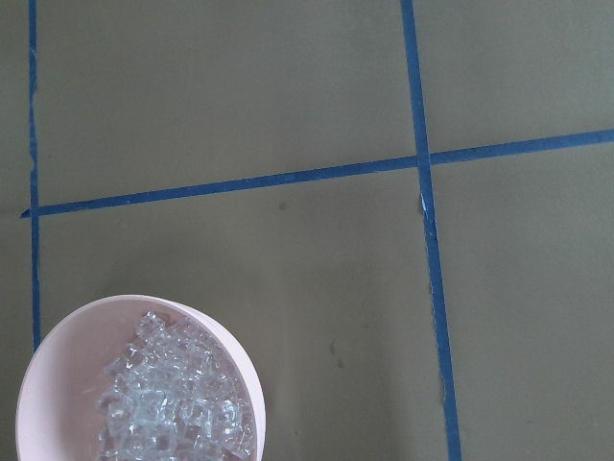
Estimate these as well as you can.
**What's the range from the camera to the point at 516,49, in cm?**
I'd estimate 37.8 cm.

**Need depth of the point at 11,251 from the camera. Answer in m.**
Roughly 0.479 m from the viewpoint.

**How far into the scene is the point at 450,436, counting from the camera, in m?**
The camera is 0.368 m from the point at 450,436.

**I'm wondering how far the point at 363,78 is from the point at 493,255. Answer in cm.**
I get 19.5 cm.

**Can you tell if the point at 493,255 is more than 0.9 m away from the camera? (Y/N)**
N.

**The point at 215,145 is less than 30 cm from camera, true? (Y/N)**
N.

